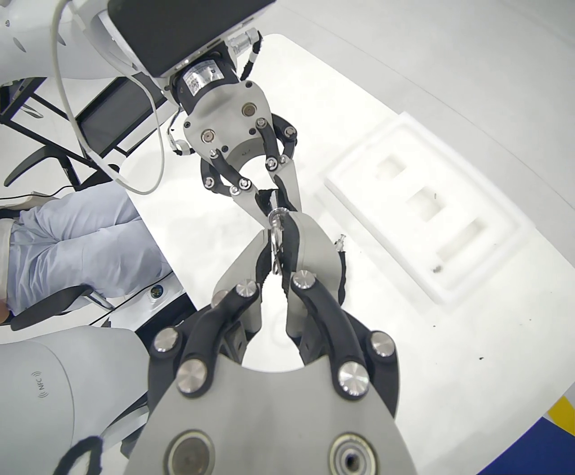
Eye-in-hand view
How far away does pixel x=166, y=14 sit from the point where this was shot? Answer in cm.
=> approximately 8.3 cm
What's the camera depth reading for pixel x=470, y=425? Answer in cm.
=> approximately 32.0 cm
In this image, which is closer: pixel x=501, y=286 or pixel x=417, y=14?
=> pixel x=501, y=286
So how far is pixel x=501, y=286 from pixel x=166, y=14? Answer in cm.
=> approximately 55.4 cm
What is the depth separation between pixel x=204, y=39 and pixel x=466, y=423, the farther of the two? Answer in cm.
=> approximately 22.8 cm
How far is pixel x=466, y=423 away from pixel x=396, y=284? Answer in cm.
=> approximately 26.2 cm
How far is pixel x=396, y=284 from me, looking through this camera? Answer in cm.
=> approximately 39.4 cm
